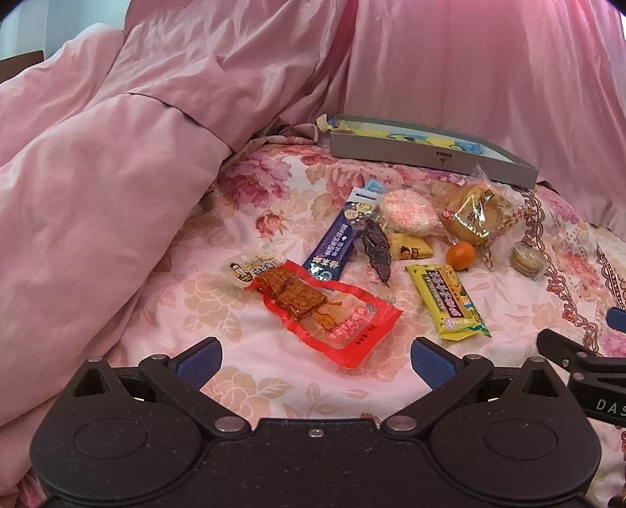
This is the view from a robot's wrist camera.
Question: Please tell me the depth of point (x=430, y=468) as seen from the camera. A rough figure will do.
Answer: 0.05 meters

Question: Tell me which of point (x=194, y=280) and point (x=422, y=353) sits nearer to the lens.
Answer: point (x=422, y=353)

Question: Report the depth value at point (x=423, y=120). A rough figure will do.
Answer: 0.54 meters

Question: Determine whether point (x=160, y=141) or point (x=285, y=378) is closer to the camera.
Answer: point (x=285, y=378)

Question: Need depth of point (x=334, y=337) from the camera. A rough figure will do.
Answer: 0.22 meters

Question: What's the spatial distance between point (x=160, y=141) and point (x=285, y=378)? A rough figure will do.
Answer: 0.26 meters

